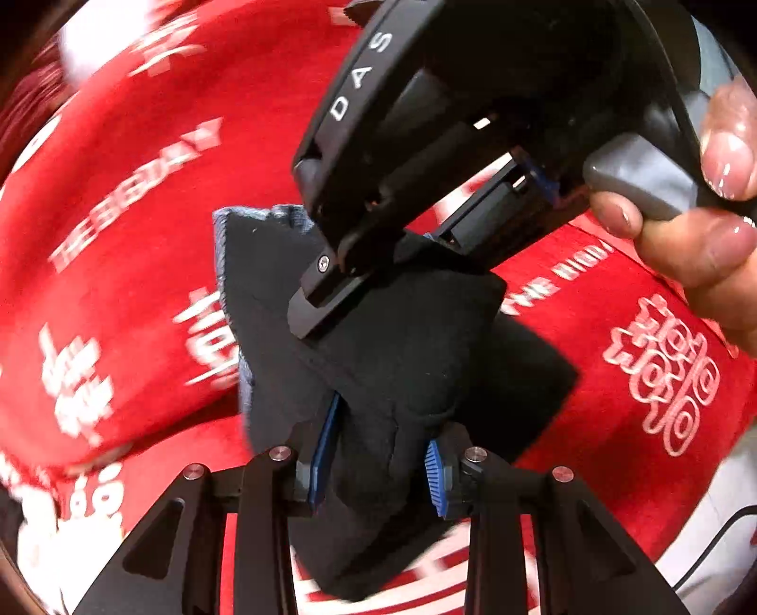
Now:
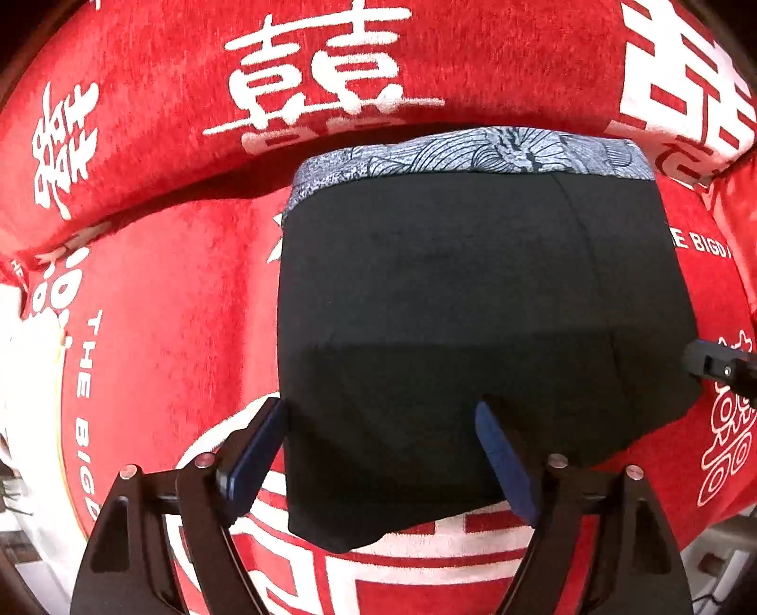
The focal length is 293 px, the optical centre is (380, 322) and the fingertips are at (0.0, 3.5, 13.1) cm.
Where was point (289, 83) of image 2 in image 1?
[228, 341]
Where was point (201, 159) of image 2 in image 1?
[192, 399]
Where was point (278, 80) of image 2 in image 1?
[223, 338]
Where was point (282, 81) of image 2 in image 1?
[225, 339]
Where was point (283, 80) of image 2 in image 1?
[226, 338]
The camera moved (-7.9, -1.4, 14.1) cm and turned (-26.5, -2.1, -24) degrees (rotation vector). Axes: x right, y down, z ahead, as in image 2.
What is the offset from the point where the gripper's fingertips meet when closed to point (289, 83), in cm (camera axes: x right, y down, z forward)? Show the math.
Match in image 1: (228, 341)
Lens distortion: too large to triangulate
Estimated depth: about 16.6 cm
Right of the camera: about -7.3 cm
Down from the camera: about -18.9 cm
Offset = (right, down, depth) - fingertips = (-7.3, -18.9, 16.6) - (0.0, 3.5, 13.1) = (-7.3, -22.4, 3.5) cm
Is that point where the fingertips would close? no
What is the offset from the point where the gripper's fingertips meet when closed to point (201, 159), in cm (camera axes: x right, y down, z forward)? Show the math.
Match in image 1: (192, 399)
Lens distortion: too large to triangulate
Estimated depth: about 20.4 cm
Right of the camera: about -16.8 cm
Down from the camera: about -15.3 cm
Offset = (right, down, depth) - fingertips = (-16.8, -15.3, 20.4) - (0.0, 3.5, 13.1) = (-16.8, -18.8, 7.3) cm
Is that point where the fingertips would close? no
